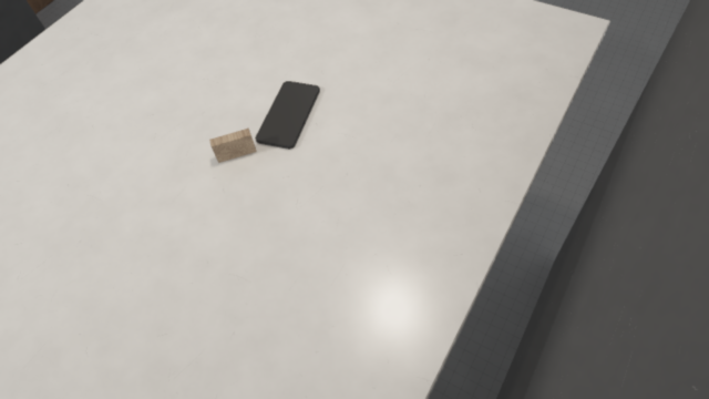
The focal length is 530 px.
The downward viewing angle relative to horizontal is 56 degrees.
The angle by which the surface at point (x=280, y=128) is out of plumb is 90 degrees.
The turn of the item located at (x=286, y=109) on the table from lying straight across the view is 73 degrees.
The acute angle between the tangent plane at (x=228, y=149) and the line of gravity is 0 degrees.
